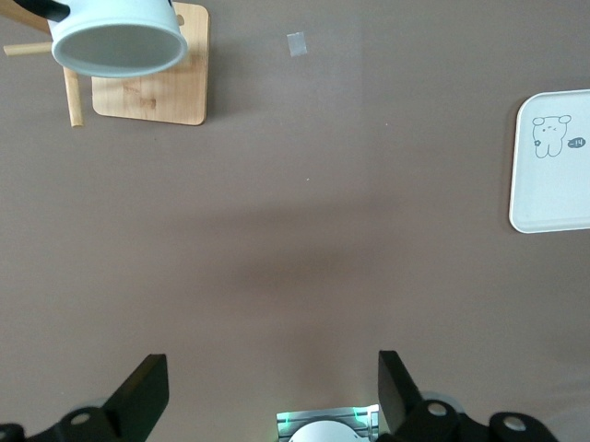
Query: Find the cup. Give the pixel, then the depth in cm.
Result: [116, 41], 30.7 cm
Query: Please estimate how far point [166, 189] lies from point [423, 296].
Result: roughly 46.3 cm
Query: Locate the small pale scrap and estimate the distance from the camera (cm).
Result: [296, 44], 50.8 cm
